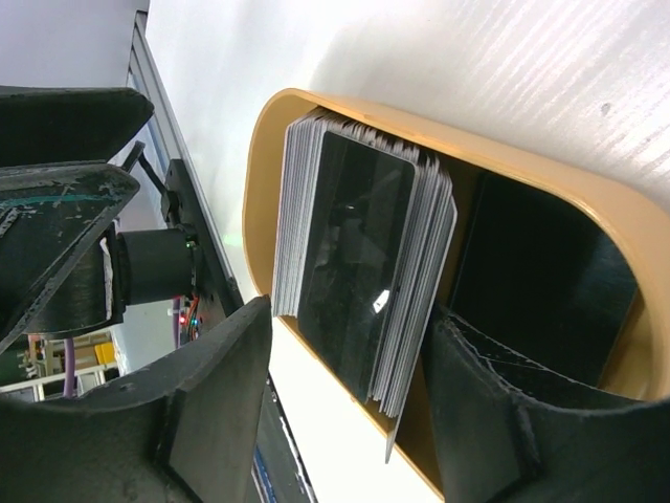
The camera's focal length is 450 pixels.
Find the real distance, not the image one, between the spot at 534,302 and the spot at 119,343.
approx 82.9 cm
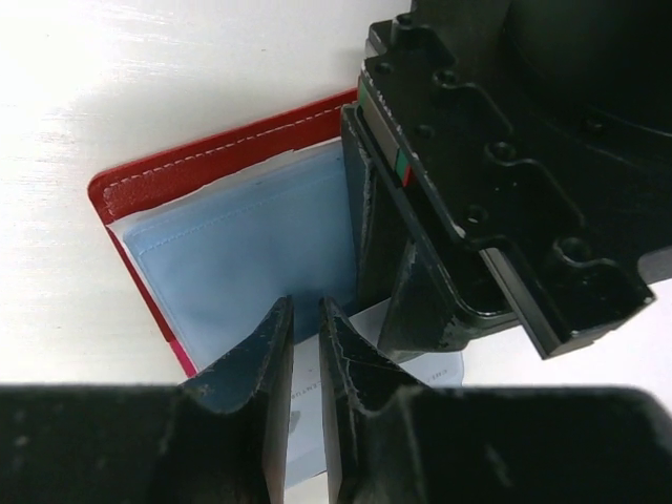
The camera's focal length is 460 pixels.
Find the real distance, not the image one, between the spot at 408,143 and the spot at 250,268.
approx 7.2 cm
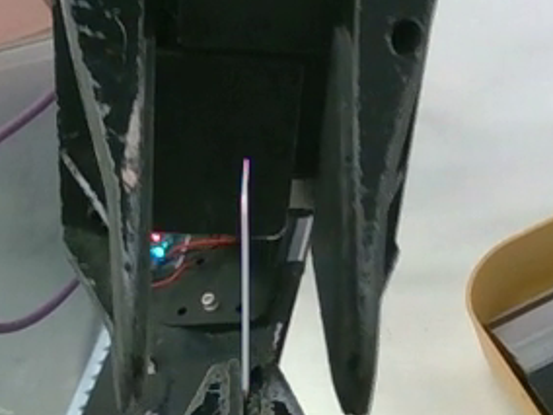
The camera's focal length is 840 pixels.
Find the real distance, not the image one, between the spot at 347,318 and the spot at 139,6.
approx 7.8 cm
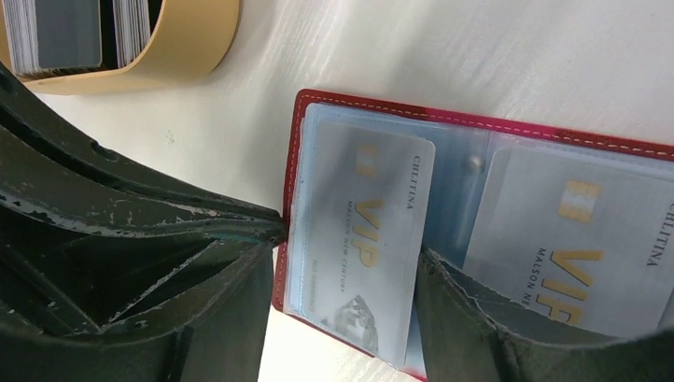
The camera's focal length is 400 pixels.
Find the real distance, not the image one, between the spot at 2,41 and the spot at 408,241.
approx 28.3 cm
